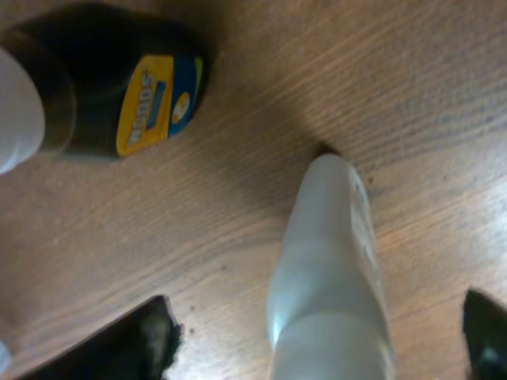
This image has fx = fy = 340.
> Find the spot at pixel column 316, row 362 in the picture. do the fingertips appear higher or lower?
higher
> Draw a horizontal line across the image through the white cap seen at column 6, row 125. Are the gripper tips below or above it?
below
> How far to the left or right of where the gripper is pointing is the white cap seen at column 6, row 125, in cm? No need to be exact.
left 6 cm
